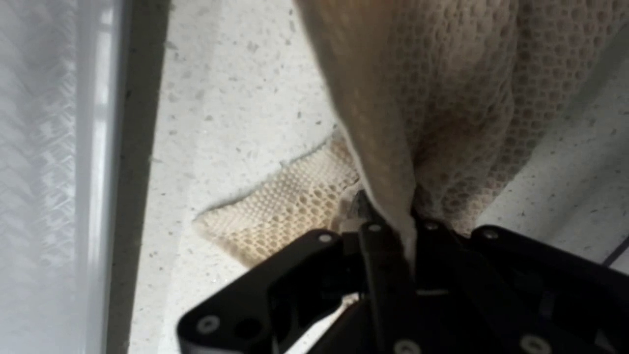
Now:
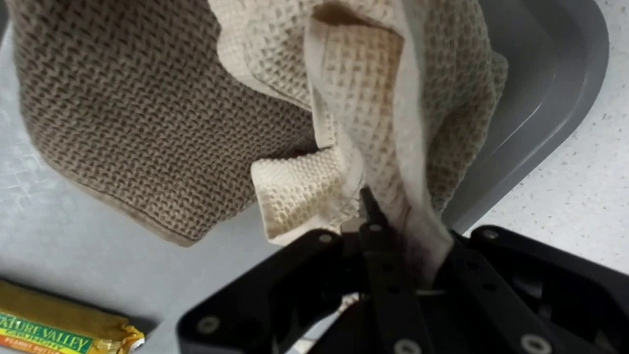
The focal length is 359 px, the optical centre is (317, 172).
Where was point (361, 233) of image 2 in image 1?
on the gripper
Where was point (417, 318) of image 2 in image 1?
on the gripper
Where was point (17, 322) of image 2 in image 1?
out of view
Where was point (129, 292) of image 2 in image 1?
out of view
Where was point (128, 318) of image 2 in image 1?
out of view
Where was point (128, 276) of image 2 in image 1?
out of view
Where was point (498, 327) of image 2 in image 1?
on the gripper
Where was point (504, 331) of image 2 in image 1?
on the gripper
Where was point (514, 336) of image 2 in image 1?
on the gripper
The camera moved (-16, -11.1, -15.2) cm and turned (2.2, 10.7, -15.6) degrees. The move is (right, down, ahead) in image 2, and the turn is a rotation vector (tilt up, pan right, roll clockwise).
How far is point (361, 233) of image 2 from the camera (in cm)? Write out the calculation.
Match in image 1: it moves with the camera, so can't triangulate
Estimated depth ≈ 11.9 cm
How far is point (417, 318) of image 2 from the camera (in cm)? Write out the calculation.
Match in image 1: it moves with the camera, so can't triangulate
Estimated depth ≈ 7.6 cm
